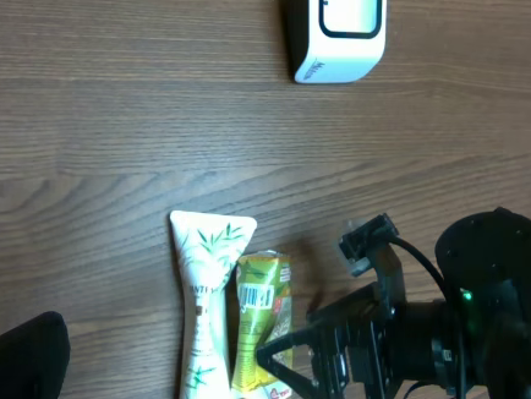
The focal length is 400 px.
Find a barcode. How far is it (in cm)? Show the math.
Position in the image: (256, 295)
Edge pixels: (239, 296), (273, 296)
Size in the image = 273 - 239 = 34 px
Actual size: about 2.9 cm
Distance from the camera = focal length * actual size / size in the image = 400 * 2.9 / 34 = 34.1 cm
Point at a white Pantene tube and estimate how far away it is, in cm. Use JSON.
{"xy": [212, 236], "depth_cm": 36.1}
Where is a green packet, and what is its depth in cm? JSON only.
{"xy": [261, 393], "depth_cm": 33.8}
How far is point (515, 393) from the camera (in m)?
0.079
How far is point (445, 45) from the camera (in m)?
0.521
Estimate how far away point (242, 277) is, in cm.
34.4
